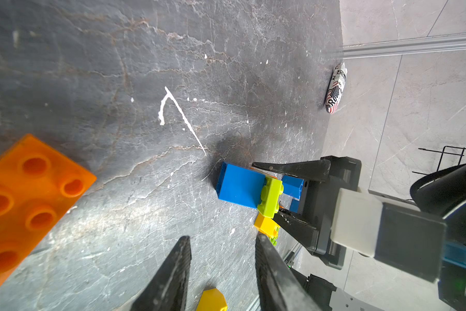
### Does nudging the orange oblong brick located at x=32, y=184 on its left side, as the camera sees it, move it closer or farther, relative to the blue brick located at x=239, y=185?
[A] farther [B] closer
B

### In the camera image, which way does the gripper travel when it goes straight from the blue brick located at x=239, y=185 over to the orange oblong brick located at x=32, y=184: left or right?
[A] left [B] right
A

